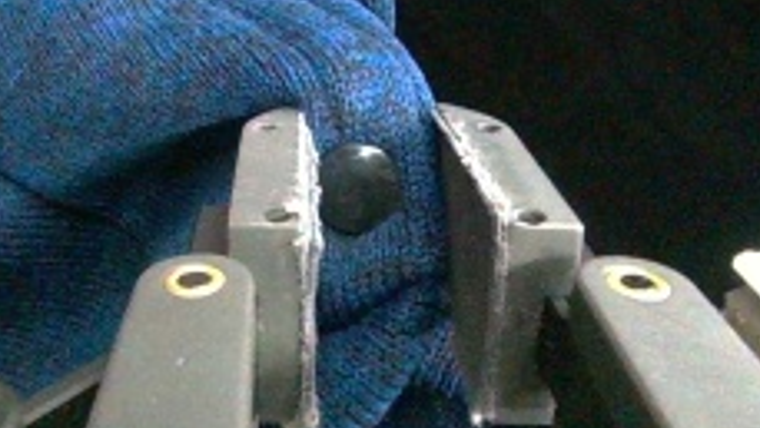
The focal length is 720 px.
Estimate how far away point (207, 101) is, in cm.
11.0
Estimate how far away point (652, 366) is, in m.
0.061
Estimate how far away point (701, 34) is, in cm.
120.9
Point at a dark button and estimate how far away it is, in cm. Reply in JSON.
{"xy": [356, 184], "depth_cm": 10.7}
